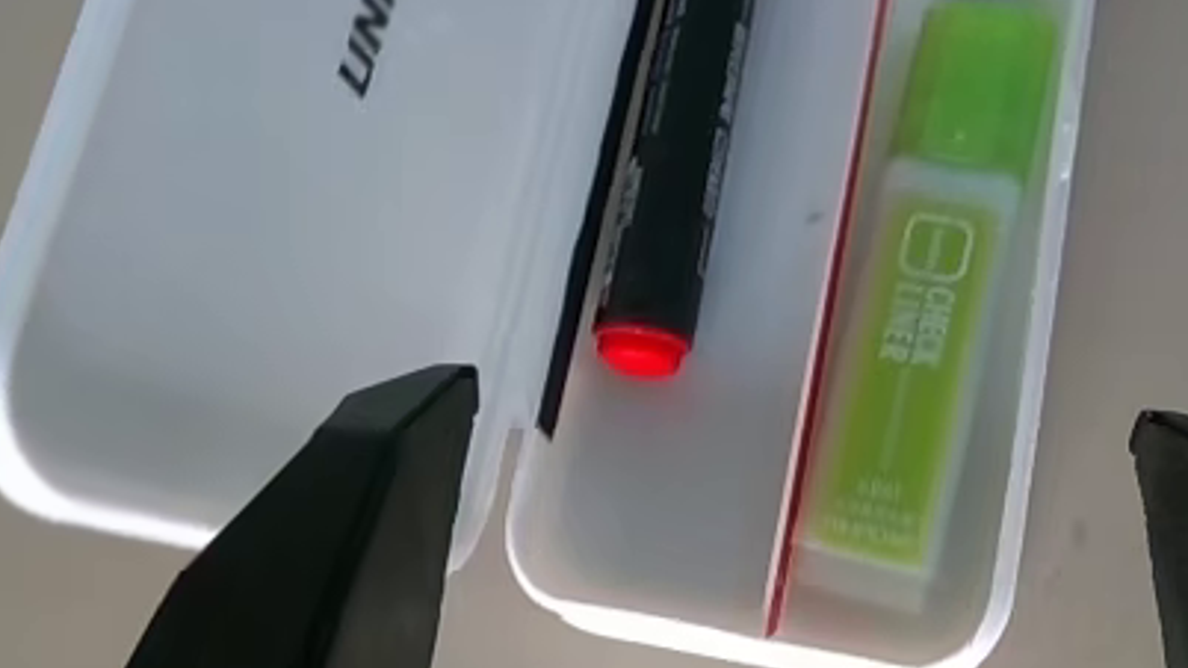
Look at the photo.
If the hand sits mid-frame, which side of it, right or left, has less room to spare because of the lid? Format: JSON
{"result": "left"}
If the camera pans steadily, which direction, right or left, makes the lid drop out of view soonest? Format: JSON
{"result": "right"}
